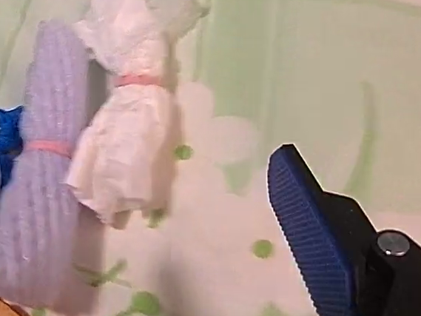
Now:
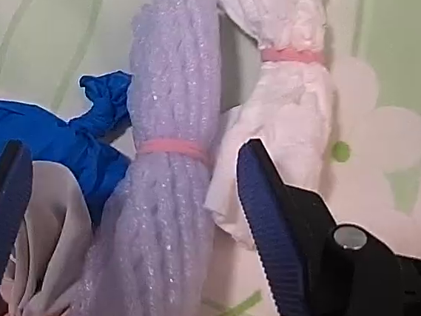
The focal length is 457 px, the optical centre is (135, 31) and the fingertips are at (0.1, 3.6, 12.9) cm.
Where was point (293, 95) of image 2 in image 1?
[131, 106]
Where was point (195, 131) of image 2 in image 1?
[62, 135]
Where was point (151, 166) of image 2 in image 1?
[28, 161]
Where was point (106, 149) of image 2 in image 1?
[7, 160]
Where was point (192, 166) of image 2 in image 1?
[59, 159]
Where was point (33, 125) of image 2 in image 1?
out of view
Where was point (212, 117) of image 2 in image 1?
[76, 125]
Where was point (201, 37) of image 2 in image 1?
[68, 70]
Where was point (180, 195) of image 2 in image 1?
[47, 177]
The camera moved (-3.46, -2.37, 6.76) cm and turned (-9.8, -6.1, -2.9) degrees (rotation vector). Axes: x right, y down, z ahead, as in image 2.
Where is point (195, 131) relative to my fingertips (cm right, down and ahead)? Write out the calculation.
Match in image 1: (62, 135)
Lens distortion: small
Without the rotation = (62, 135) rotated by (9.8, 6.1, 2.9) degrees = (109, 52)
Disparity in x = 109 - 195 = -86 px
Pixels from centre = 109 - 135 = -26 px
Depth = (focal length * move right - pixels from centre * move ahead) / disparity = (457 * (-3.46) - (-26) * 6.76) / (-86) = (-1581.22 - (-175.76)) / (-86) = -1405.46 / (-86) = 16.3 cm
Right of the camera = (x - centre x) * depth / focal length = (195 - 135) * 16.3 / 457 = 2.1 cm
Down from the camera = (y - centre y) * depth / focal length = (131 - 31) * 16.3 / 457 = 3.6 cm
From the fingertips = (right, down, depth) - fingertips = (2.1, 3.6, 16.3) - (0.1, 3.6, 12.9) = (2.0, 0.0, 3.4) cm
Between the fingers? no
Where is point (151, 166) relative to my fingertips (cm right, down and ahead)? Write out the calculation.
Match in image 1: (28, 161)
Lens distortion: small
Without the rotation = (28, 161) rotated by (9.8, 6.1, 2.9) degrees = (77, 74)
Disparity in y = 74 - 166 = -92 px
Pixels from centre = 74 - 31 = 43 px
Depth = (focal length * move down - pixels from centre * move ahead) / disparity = (457 * (-2.37) - 43 * 6.76) / (-92) = (-1083.09 - 290.68) / (-92) = -1373.77 / (-92) = 14.9 cm
Right of the camera = (x - centre x) * depth / focal length = (151 - 135) * 14.9 / 457 = 0.5 cm
Down from the camera = (y - centre y) * depth / focal length = (166 - 31) * 14.9 / 457 = 4.4 cm
From the fingertips = (right, down, depth) - fingertips = (0.5, 4.4, 14.9) - (0.1, 3.6, 12.9) = (0.4, 0.8, 2.0) cm
Between the fingers? no
